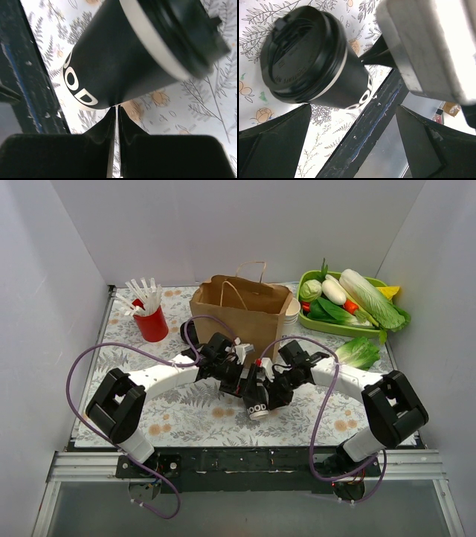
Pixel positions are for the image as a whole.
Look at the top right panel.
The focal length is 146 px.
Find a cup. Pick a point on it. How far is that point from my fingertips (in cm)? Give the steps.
Where the fingertips would meet: at (353, 107), depth ≈ 14.9 cm
Cup: at (313, 63), depth ≈ 10.2 cm
Forward = object depth − fingertip depth = 10.2 − 14.9 = -4.7 cm
Right of the fingertips ≈ -2.8 cm
Down from the fingertips ≈ -3.7 cm
Total distance = √(forward² + right² + down²) = √((-4.7)² + (-2.8)² + (-3.7)²) = 6.6 cm
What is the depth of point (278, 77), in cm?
12.2
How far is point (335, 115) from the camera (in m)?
0.253
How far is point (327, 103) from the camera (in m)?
0.145
